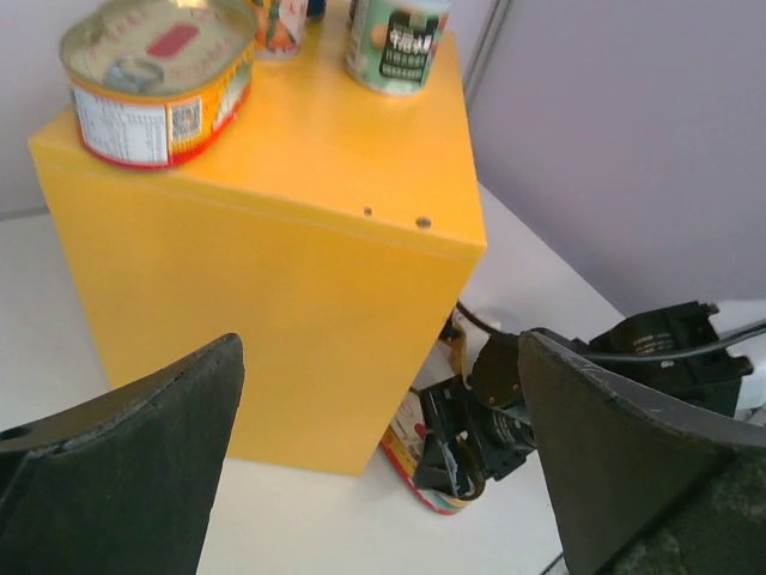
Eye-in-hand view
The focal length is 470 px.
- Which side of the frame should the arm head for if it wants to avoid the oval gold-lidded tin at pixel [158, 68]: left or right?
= right
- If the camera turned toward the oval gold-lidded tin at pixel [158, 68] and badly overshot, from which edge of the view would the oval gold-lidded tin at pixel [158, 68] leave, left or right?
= right
